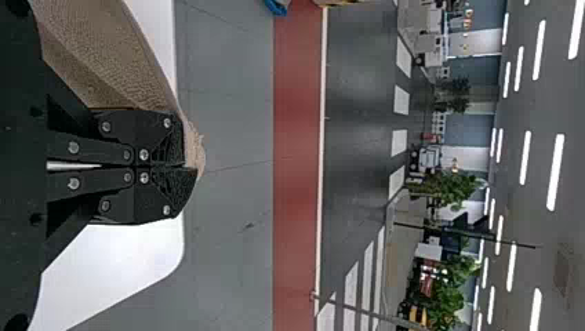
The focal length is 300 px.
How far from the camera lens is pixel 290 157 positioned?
243.6 cm

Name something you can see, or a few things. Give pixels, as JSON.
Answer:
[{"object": "towel", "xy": [104, 51]}]

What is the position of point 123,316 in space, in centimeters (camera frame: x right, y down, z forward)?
(-73.2, 64.4, 125.3)

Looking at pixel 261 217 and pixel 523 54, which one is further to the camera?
pixel 523 54

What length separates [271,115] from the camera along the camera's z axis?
213.5 centimetres

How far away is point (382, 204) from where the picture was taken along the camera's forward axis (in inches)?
232.04

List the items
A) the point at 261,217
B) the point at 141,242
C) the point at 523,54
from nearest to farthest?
the point at 141,242 < the point at 261,217 < the point at 523,54

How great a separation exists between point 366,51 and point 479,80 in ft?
35.619

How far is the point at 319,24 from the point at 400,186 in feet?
19.344

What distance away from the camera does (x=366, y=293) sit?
17.042ft

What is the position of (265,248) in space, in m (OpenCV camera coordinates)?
(-0.231, 0.625, 2.210)

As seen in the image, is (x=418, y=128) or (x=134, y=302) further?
(x=418, y=128)

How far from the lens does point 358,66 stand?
12.530 ft

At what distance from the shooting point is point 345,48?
3.357 meters

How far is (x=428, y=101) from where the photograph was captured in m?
11.818

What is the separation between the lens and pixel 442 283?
33.793 ft

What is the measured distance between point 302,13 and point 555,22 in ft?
19.682

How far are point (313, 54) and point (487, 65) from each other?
1259.7cm
